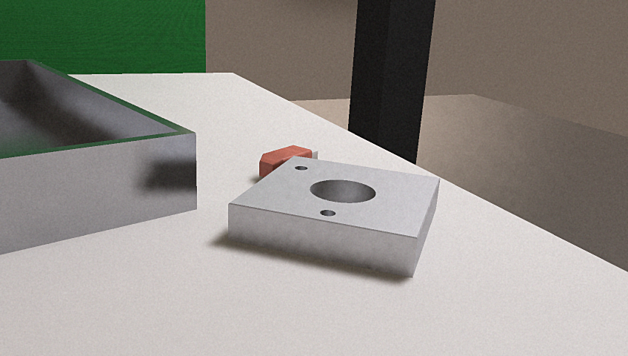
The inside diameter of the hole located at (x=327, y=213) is 0.007 m.
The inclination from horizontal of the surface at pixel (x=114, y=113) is 90°.
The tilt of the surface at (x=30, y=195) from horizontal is 90°.
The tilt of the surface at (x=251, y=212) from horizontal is 89°.
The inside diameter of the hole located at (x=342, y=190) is 0.033 m.
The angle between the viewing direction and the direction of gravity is 71°.
